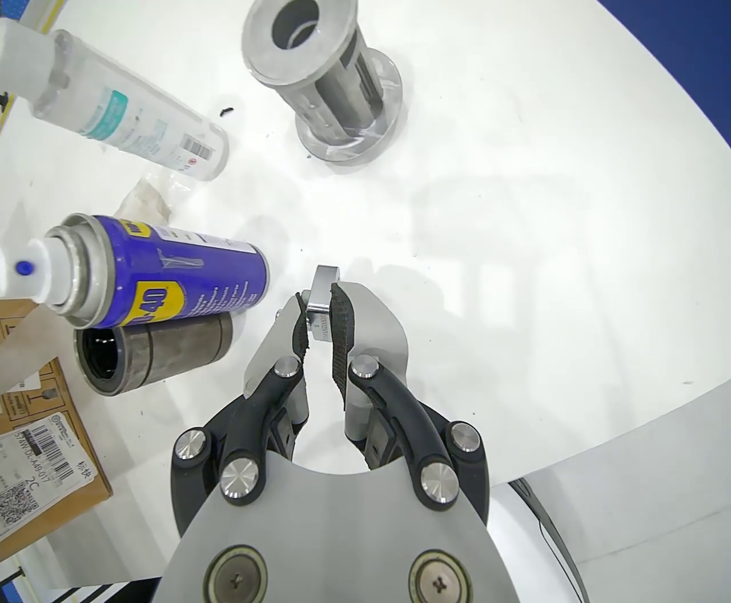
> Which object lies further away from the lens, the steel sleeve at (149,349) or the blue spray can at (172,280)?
the steel sleeve
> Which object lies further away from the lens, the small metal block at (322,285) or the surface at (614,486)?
the surface at (614,486)
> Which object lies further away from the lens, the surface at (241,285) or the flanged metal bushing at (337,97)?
the surface at (241,285)
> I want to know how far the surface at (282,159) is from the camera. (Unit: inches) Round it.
6 inches
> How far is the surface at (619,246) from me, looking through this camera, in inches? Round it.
4 inches
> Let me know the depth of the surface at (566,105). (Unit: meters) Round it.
0.11 meters
